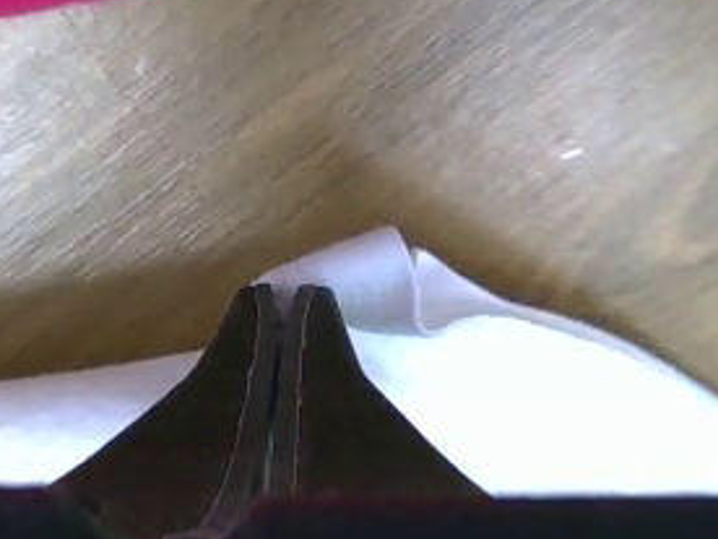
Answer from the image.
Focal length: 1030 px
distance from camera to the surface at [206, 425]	10 centimeters.
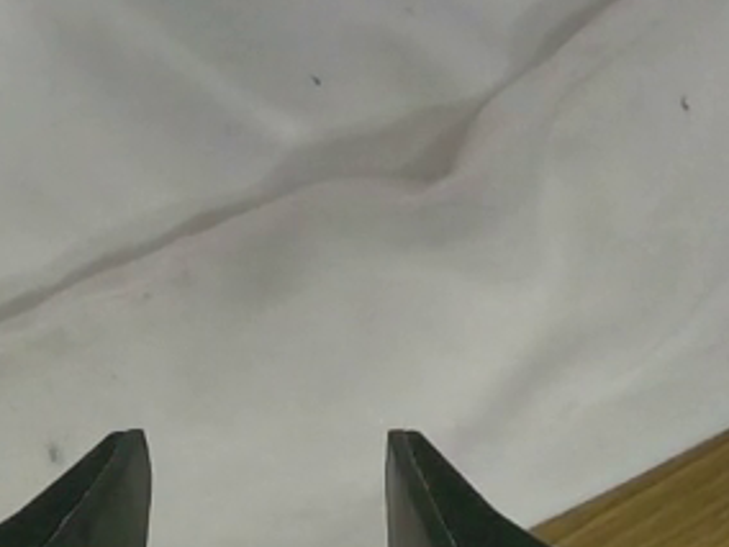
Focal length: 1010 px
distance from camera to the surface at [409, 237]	19 centimeters.
